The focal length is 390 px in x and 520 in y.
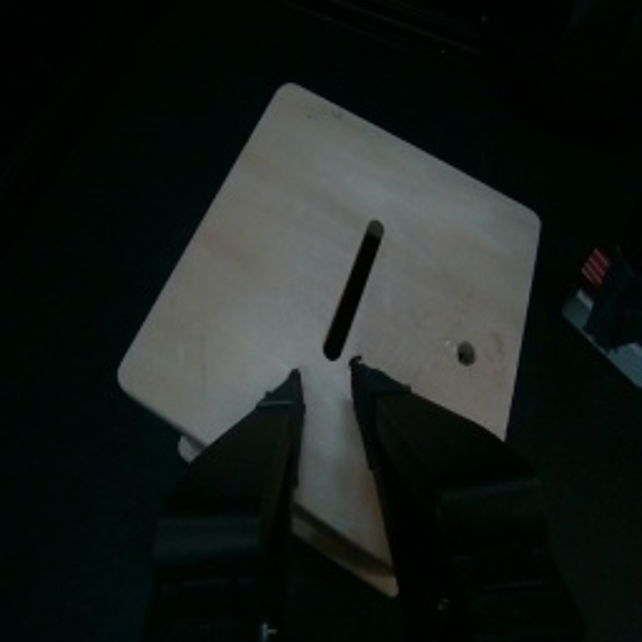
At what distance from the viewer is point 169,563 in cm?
6.9

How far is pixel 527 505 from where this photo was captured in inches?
2.84

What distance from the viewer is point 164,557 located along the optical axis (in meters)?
0.07

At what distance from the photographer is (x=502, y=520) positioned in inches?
2.81

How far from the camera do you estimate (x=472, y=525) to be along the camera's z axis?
0.07 meters

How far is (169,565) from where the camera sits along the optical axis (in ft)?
0.23

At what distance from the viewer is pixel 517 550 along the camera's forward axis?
0.07 m

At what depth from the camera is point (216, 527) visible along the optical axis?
0.07 meters

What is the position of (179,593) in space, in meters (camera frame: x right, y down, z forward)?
(-0.025, 0.035, 0.068)

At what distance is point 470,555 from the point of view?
2.78 inches
